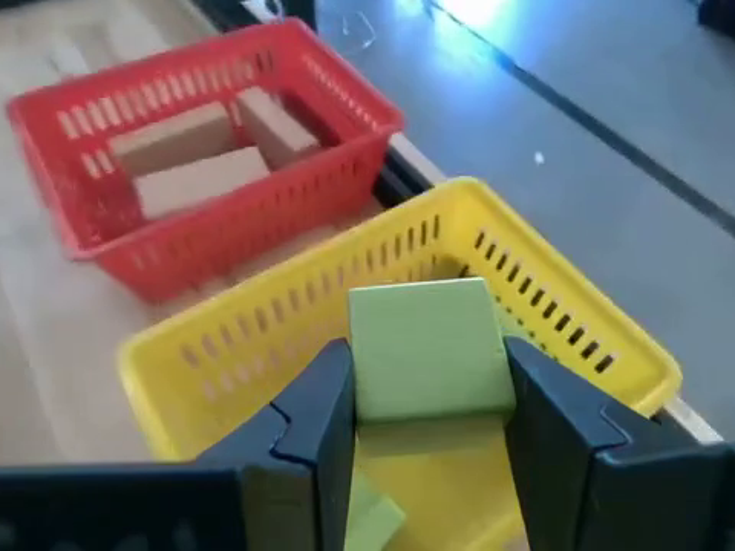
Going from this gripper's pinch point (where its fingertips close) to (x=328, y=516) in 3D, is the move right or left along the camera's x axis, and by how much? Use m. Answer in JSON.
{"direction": "left", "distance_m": 0.018}

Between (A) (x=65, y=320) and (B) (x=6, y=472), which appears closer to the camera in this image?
(B) (x=6, y=472)

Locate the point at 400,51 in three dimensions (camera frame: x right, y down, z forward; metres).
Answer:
(0.122, -0.833, 1.837)

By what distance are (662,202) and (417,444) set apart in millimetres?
1601

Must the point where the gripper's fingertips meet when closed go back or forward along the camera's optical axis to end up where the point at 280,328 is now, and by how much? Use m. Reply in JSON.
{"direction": "forward", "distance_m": 0.089}

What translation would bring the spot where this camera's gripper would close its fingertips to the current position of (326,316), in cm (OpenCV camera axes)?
(-2.9, -0.2, 10.3)

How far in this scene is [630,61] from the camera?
1852 mm

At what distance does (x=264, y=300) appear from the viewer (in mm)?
183

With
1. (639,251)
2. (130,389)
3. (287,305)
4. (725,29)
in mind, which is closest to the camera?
(130,389)

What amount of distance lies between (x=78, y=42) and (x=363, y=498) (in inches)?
14.83

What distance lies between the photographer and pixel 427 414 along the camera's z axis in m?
0.09

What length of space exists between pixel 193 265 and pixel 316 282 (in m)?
0.07

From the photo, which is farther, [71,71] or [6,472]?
[71,71]

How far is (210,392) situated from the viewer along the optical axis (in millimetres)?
192

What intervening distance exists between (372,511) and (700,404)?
120.1 cm

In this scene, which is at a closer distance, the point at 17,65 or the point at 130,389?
the point at 130,389

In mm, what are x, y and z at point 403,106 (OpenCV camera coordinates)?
(120, -562, 1646)

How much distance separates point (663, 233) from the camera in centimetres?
136.5

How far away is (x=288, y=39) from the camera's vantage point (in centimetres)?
28.2

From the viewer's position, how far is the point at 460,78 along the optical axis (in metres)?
1.75

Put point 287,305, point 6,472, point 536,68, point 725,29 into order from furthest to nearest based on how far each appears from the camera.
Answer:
point 725,29 → point 536,68 → point 287,305 → point 6,472

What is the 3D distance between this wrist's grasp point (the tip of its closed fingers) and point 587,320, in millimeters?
100

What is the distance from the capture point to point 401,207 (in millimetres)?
198

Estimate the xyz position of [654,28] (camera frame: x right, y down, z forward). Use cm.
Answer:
(118.3, -101.9, 201.0)

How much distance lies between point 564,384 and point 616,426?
0.01 m

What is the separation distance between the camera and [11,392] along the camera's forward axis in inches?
8.26

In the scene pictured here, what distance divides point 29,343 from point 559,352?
231 millimetres
